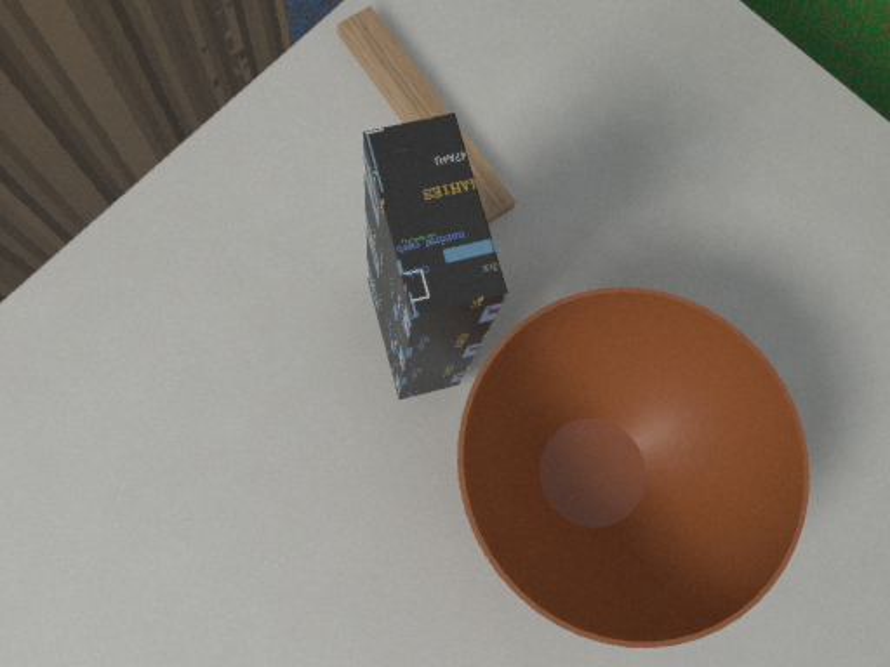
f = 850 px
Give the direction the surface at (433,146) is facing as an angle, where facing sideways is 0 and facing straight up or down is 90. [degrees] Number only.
90
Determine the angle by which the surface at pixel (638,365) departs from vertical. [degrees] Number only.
40
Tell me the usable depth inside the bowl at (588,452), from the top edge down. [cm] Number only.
8
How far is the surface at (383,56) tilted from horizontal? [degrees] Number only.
0
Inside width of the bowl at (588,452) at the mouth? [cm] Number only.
16
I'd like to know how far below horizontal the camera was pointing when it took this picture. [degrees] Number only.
76
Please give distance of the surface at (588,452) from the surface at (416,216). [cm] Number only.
23
